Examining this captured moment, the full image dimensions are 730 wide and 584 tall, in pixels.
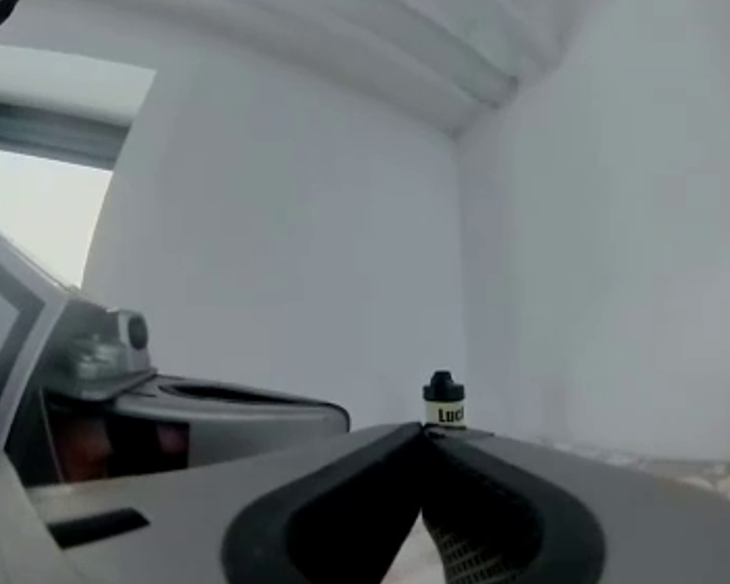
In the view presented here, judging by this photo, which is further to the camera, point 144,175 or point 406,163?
point 406,163

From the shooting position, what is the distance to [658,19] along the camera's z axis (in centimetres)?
40.5

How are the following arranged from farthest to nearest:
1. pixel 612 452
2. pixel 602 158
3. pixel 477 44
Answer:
1. pixel 477 44
2. pixel 602 158
3. pixel 612 452

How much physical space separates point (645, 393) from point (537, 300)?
362 millimetres

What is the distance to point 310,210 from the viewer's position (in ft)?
2.762

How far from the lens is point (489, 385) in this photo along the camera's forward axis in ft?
2.912

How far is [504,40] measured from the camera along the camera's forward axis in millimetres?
728

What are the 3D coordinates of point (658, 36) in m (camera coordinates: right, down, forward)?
(0.709, -0.646, 0.417)

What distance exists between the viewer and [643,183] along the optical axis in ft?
1.653

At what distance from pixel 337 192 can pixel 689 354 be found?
949 millimetres

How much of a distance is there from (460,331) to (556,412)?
402 mm

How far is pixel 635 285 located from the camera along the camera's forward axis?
1.716 feet

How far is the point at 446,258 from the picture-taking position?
3.347 feet

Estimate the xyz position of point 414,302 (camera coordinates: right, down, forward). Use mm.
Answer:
(150, 33, 940)

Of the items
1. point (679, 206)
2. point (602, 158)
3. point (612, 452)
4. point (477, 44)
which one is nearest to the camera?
point (679, 206)

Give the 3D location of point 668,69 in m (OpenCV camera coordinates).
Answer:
(0.695, -0.527, 0.413)

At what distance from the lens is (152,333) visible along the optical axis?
0.642 metres

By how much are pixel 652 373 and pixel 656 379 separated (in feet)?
0.052

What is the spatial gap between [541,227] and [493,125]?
46.0 centimetres

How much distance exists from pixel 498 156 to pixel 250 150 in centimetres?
77.6

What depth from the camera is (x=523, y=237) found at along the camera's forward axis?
81.9 centimetres

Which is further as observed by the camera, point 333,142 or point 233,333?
point 333,142

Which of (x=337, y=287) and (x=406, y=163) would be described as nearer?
(x=337, y=287)
